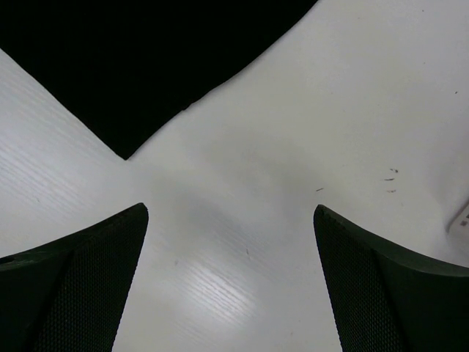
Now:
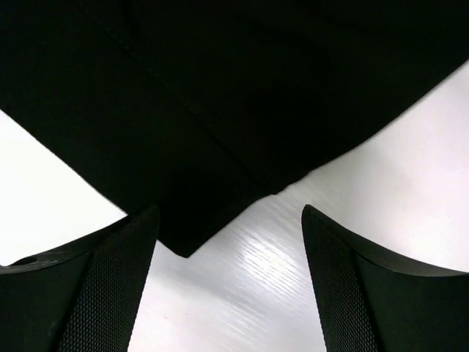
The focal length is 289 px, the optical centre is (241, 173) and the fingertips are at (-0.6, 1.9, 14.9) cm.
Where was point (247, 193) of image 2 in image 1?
[162, 109]
